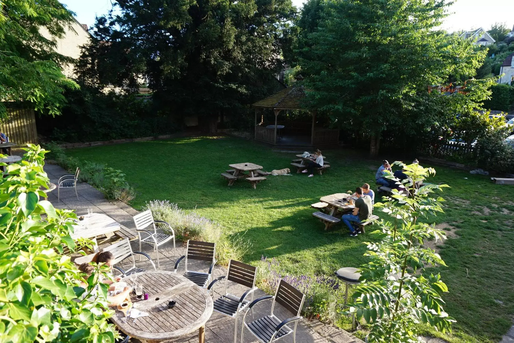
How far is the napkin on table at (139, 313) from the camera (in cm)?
412.9
